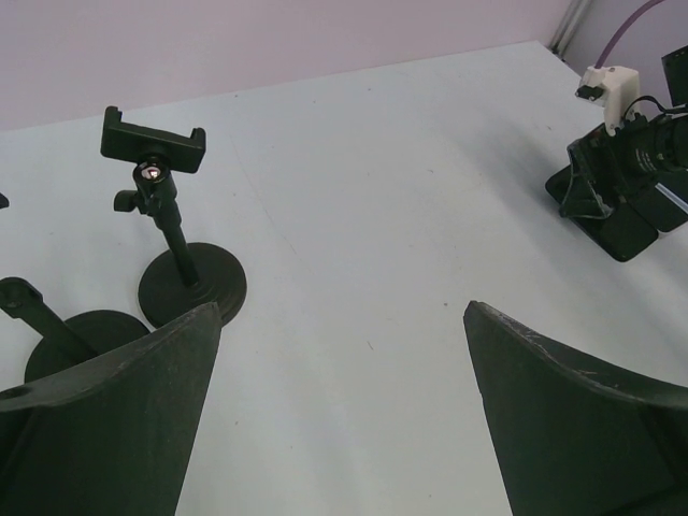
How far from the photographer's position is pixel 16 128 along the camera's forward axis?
1.834ft

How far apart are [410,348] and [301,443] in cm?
14.6

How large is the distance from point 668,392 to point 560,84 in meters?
0.854

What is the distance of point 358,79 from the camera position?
0.714 metres

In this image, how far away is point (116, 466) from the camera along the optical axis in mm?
84

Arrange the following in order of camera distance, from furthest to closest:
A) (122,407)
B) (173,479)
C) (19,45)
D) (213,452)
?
1. (19,45)
2. (213,452)
3. (173,479)
4. (122,407)

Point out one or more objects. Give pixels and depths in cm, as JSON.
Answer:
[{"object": "phone stand", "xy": [173, 231], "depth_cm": 36.6}, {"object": "bench", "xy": [387, 162], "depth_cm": 60.5}]

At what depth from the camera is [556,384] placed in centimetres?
8.5

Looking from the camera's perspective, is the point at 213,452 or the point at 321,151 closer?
the point at 213,452

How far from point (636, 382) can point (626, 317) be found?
50.3 centimetres

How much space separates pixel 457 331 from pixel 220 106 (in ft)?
1.551

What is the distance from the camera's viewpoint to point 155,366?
10.2 centimetres

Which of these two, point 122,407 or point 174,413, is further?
point 174,413

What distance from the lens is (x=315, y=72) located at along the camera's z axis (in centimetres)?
68.9

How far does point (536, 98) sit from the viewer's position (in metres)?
0.742

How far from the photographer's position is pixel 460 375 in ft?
1.432

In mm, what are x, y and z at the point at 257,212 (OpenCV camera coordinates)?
(-114, -62, 529)

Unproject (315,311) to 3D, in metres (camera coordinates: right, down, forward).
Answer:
(-0.035, 0.054, 0.460)
